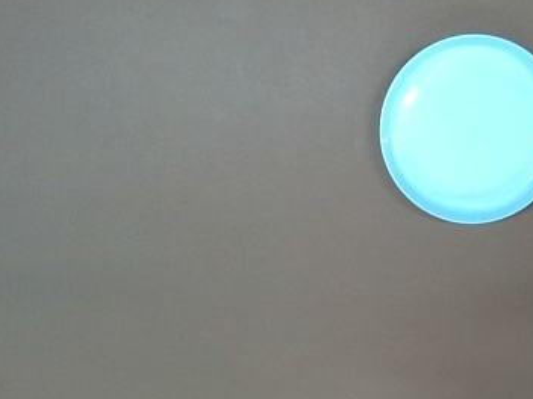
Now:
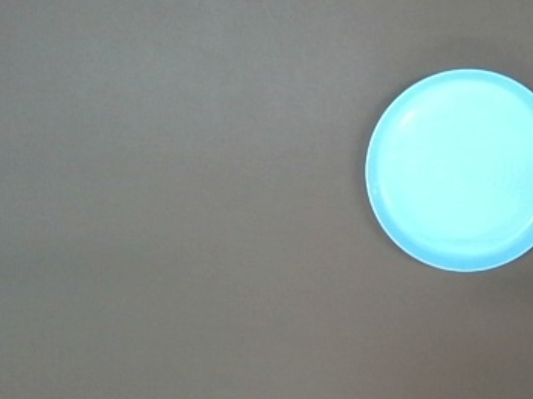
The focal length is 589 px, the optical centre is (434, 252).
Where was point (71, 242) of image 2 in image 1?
[110, 203]
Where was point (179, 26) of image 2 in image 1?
[208, 0]
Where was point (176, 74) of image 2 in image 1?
[205, 45]
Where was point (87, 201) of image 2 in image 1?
[124, 165]
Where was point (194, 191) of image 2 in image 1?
[222, 153]
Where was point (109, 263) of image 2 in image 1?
[145, 222]
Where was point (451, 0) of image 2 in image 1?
out of view
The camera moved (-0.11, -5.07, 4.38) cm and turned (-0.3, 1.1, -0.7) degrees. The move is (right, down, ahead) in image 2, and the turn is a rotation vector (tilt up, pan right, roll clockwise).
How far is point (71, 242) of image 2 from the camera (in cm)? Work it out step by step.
In image 1: (110, 203)
Lens distortion: small
With the camera's turn undone = (110, 203) rotated by (0.3, -1.1, 0.7) degrees = (96, 195)
Shift in y = 195 - 242 = -47 px
Pixels from centre = 195 - 252 = -57 px
Depth = (focal length * move down - pixels from centre * move ahead) / shift = (589 * (-5.07) - (-57) * 4.38) / (-47) = (-2986.23 - (-249.66)) / (-47) = -2736.57 / (-47) = 58.2 cm
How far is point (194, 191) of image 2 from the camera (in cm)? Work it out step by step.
In image 1: (222, 153)
Lens distortion: small
With the camera's turn undone = (222, 153) rotated by (0.3, -1.1, 0.7) degrees = (210, 146)
Shift in y = 146 - 191 = -45 px
Pixels from centre = 146 - 252 = -106 px
Depth = (focal length * move down - pixels from centre * move ahead) / shift = (589 * (-5.07) - (-106) * 4.38) / (-45) = (-2986.23 - (-464.28)) / (-45) = -2521.95 / (-45) = 56.0 cm
